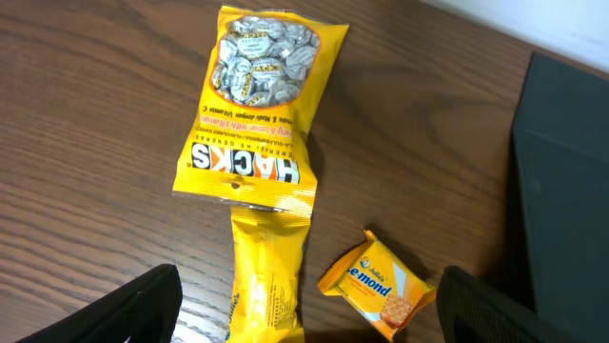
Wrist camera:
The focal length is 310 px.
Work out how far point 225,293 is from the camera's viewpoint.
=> 25 centimeters.
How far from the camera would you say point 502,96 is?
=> 29 centimeters.
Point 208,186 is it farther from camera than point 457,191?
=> Nope.
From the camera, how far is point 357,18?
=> 28 centimeters.
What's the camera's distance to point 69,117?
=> 25 centimeters.
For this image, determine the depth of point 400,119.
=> 28 centimeters.
